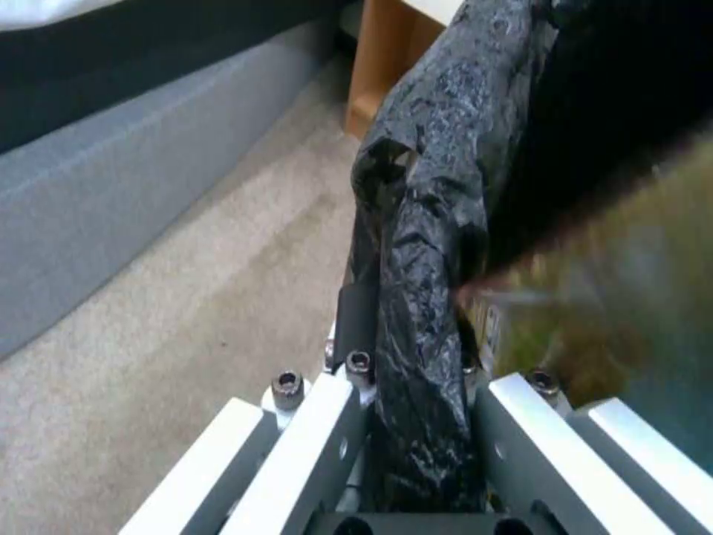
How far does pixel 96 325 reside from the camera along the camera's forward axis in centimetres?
52.7

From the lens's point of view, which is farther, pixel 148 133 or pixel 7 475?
pixel 148 133

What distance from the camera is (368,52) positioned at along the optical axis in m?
0.865

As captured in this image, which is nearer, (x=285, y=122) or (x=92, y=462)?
(x=92, y=462)

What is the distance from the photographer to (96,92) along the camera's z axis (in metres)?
0.460

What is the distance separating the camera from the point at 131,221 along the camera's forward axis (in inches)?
22.17

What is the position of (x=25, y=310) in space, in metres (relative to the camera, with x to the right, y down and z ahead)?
(-0.434, 0.040, 0.466)

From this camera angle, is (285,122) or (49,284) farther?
(285,122)

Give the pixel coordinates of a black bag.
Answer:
[422, 297]

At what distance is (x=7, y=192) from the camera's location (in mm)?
398

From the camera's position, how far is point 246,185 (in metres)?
0.759

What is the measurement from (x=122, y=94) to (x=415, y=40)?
82.0cm

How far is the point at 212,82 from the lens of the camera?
61.3 centimetres

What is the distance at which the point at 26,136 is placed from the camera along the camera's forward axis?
41.4 cm

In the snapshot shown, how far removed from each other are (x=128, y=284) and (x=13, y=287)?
0.144m

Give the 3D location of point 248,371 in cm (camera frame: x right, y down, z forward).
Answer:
(-16.7, 11.5, 54.5)

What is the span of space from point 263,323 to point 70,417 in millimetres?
262

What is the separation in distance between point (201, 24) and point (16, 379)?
1.457 ft
